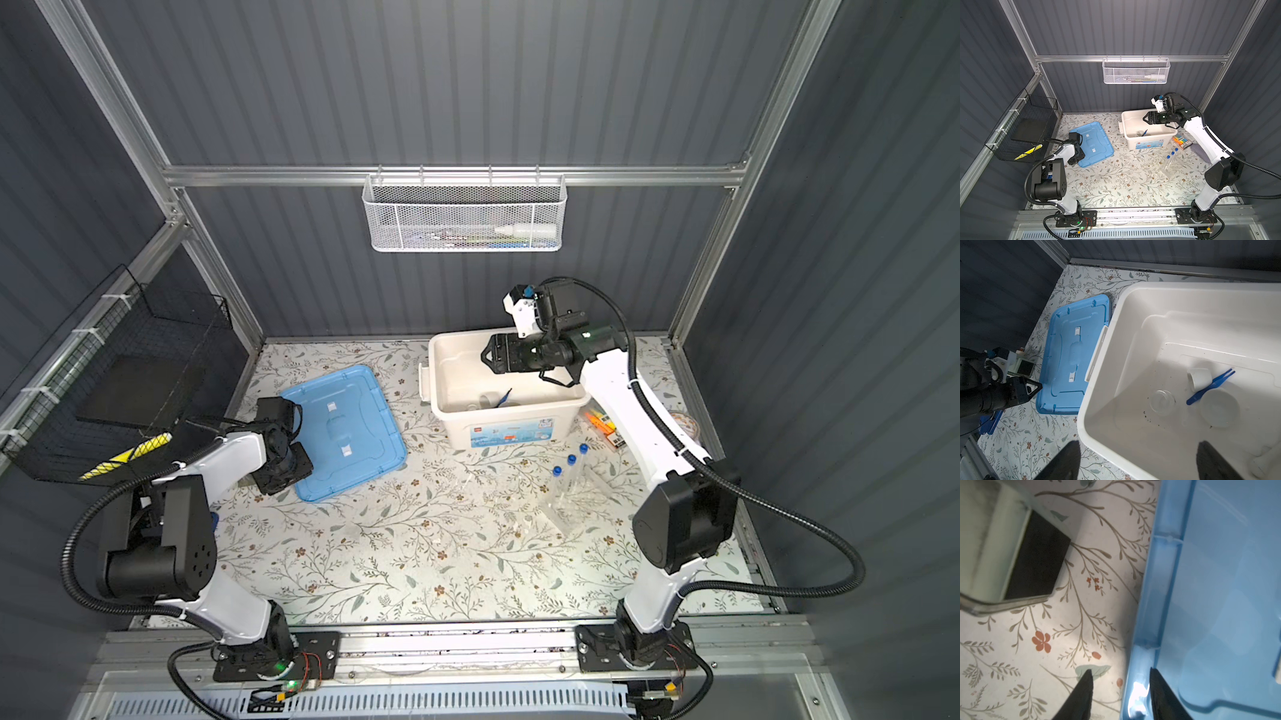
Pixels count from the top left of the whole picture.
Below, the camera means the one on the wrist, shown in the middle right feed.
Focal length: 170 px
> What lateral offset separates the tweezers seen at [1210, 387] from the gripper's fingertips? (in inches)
5.5 in right
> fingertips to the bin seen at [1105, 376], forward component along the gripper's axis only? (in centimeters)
15.5 cm
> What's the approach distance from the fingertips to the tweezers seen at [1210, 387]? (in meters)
0.194 m
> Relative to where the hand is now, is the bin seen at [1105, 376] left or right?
Left
